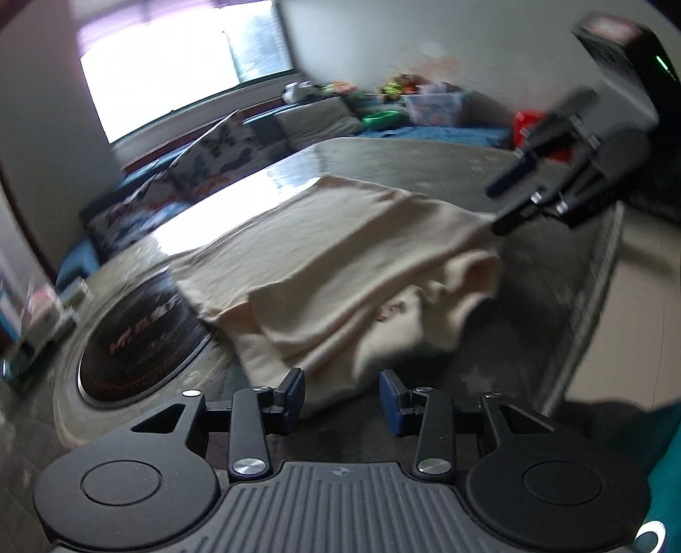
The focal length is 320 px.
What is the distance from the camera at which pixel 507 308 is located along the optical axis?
0.207 meters

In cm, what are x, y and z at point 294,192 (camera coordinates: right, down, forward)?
(-7.7, -17.3, 49.1)

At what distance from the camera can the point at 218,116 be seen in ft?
7.770

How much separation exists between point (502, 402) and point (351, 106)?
279.1cm

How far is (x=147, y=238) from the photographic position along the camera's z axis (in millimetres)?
547

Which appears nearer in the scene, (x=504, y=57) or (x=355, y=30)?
(x=504, y=57)

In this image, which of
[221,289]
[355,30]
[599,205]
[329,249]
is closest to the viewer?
[599,205]

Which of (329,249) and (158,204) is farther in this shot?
(158,204)

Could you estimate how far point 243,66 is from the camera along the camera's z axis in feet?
7.809

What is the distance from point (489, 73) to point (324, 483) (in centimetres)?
234.0

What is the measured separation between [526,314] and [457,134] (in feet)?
6.009

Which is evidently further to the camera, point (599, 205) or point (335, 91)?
point (335, 91)

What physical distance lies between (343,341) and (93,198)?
2174 mm

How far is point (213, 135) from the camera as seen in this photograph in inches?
68.16

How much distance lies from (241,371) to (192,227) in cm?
38.0

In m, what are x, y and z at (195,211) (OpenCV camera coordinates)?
(-0.296, -0.177, 0.574)

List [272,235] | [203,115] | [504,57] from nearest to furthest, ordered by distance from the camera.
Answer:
[272,235] → [504,57] → [203,115]

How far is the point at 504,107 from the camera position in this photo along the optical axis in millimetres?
1615

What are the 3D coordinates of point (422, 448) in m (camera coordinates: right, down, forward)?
(0.020, 0.036, 0.069)

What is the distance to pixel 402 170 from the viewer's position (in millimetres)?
464

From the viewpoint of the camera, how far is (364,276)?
9.89 inches

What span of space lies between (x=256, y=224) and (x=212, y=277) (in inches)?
4.52

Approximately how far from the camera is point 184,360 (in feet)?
0.818
